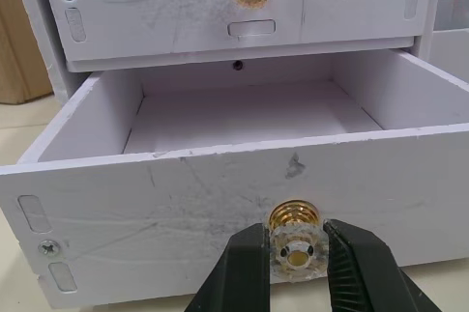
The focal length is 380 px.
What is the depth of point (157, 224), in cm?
10.2
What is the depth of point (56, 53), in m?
0.145
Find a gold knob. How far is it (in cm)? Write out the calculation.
Position in the image: (296, 237)
Endpoints: (296, 200), (300, 281)
Apparent size = √((300 - 296)² + (281 - 200)²) = 81 px
Physical size ≈ 2.1 cm
Depth = focal length · physical size / apparent size = 380 · 2.1 / 81 = 9.9 cm
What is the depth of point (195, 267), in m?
0.112
